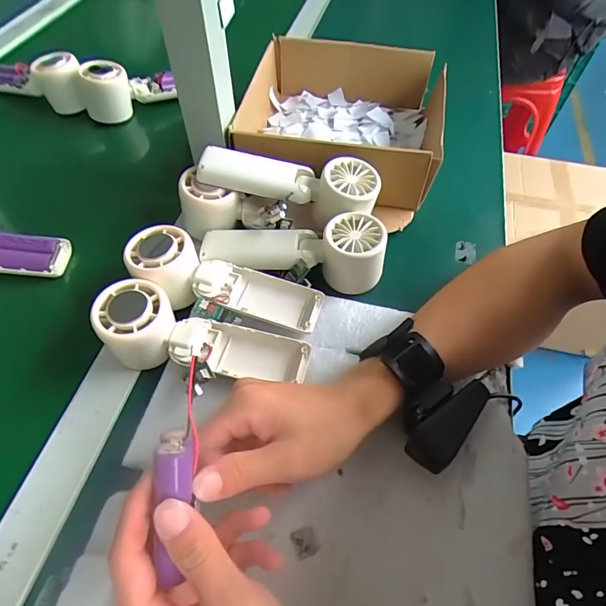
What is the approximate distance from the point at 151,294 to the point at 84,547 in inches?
6.91

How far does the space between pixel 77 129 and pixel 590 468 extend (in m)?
0.660

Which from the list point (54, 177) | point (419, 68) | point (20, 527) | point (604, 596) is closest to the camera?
point (604, 596)

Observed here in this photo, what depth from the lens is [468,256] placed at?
0.417 m

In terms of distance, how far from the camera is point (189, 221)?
1.327ft

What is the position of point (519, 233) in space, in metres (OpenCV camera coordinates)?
(0.558, -0.179, 1.071)

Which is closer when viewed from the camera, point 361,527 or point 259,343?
point 361,527

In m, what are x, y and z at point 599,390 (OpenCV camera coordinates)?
(0.179, 0.053, 0.250)

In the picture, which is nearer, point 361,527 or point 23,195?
point 361,527

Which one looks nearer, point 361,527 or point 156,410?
point 361,527

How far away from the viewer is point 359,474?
0.291 m

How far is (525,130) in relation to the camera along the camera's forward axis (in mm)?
1589

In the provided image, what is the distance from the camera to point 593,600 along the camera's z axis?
23.2cm

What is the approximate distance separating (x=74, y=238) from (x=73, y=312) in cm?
32.4

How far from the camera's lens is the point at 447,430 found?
28.6 centimetres

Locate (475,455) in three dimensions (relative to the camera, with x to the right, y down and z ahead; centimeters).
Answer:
(12.5, 11.0, 29.9)

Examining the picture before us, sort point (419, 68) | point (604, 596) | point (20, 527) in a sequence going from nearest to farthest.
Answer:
point (604, 596) → point (20, 527) → point (419, 68)

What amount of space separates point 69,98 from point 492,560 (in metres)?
0.647

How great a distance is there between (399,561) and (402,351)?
0.441 ft

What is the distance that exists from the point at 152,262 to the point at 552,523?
0.335m

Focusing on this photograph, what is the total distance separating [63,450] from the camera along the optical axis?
0.303m

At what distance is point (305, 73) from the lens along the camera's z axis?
0.562 metres

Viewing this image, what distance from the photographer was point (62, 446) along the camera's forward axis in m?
0.305
